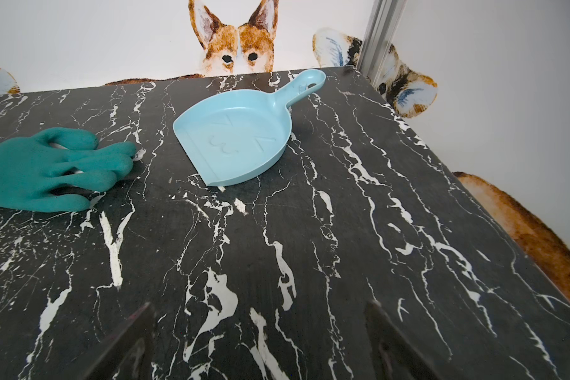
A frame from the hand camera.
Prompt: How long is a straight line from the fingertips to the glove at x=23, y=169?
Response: around 283 millimetres

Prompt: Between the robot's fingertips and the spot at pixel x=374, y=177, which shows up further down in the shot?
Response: the robot's fingertips

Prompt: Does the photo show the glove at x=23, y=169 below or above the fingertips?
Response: above

